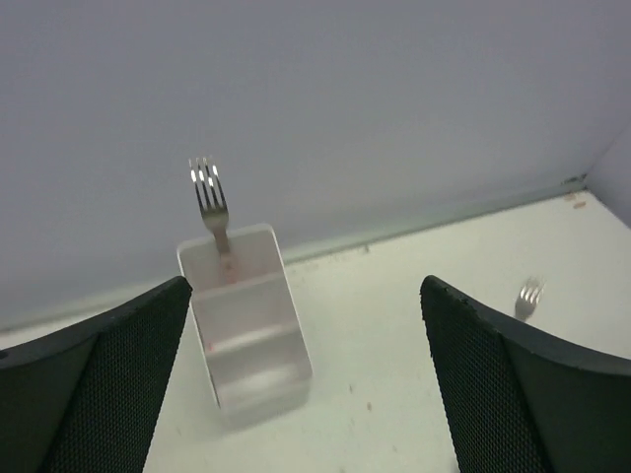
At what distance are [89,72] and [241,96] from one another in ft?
0.413

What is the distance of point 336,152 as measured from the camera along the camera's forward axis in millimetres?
460

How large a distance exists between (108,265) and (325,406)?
31.0 centimetres

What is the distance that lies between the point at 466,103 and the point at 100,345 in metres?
0.487

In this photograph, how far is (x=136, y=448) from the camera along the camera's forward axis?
0.110 metres

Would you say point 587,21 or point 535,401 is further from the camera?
point 587,21

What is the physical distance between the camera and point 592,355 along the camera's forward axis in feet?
0.239

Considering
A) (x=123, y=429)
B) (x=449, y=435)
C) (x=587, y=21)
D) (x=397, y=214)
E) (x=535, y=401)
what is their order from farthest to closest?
(x=397, y=214) > (x=587, y=21) > (x=449, y=435) > (x=123, y=429) > (x=535, y=401)

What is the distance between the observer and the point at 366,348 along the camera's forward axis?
1.515 ft

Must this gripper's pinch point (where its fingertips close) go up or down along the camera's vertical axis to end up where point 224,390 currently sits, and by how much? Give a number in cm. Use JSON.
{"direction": "down", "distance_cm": 13.7}

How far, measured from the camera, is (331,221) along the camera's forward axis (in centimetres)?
55.6

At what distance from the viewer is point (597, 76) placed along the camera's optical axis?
51.7 cm

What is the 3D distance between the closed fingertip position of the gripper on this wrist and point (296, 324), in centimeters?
23.5

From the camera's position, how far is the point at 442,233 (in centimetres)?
58.8

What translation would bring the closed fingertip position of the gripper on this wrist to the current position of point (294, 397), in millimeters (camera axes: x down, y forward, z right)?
(135, 238, -20)

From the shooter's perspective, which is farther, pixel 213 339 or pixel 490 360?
pixel 213 339

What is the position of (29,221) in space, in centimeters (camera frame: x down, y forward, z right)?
(-1.9, 38.9, -30.0)

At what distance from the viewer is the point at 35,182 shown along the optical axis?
36.1 centimetres

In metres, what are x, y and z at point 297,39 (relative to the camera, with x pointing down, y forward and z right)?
(-0.180, 0.345, -0.022)

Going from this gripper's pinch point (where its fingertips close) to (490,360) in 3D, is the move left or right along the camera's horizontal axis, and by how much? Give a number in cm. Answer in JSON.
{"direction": "right", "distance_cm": 4.6}

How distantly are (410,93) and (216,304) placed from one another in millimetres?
311

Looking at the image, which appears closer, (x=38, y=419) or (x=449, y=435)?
(x=38, y=419)

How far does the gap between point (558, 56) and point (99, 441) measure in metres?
0.577

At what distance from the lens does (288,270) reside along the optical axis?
52.4 cm

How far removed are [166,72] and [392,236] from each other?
1.228ft

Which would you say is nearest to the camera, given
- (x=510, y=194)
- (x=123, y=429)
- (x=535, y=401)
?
(x=535, y=401)

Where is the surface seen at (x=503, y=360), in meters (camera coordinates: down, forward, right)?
(0.025, 0.080, 0.038)
